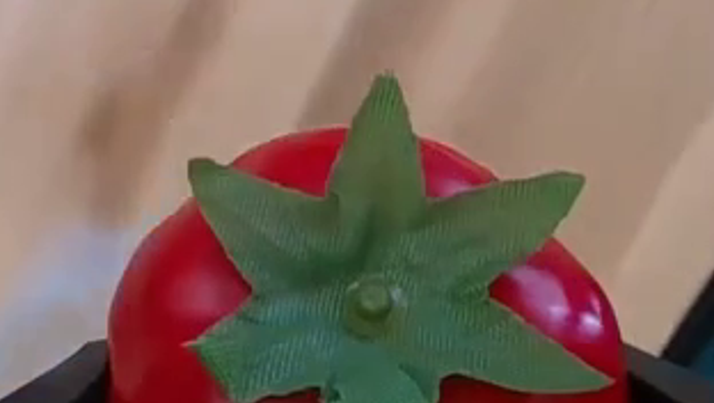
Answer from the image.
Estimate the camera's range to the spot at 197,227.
86 mm
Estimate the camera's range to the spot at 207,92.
226 mm
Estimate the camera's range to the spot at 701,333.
322 mm
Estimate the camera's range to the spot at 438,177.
88 mm
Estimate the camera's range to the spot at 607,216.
288 mm
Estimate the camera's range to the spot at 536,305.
82 mm
